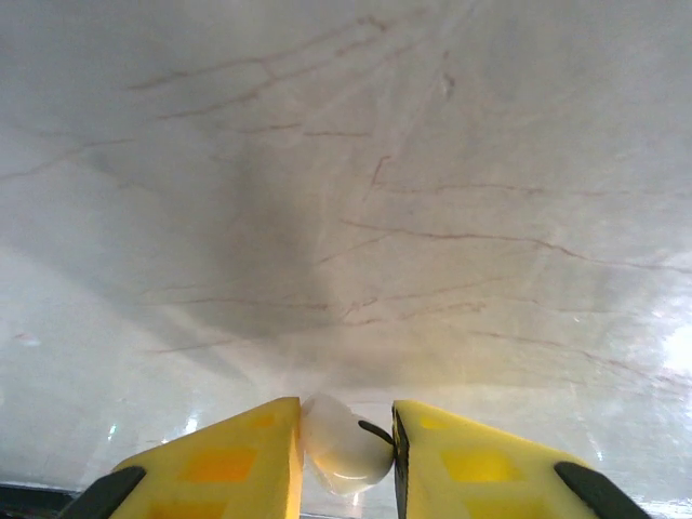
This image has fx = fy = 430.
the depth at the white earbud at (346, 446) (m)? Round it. 0.09 m
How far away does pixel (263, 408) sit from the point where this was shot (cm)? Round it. 8 cm
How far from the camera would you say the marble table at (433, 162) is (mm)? 52 mm
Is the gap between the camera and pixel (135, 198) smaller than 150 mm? yep
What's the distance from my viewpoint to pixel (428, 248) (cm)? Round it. 6 cm
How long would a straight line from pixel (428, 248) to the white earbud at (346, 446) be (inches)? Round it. 2 in
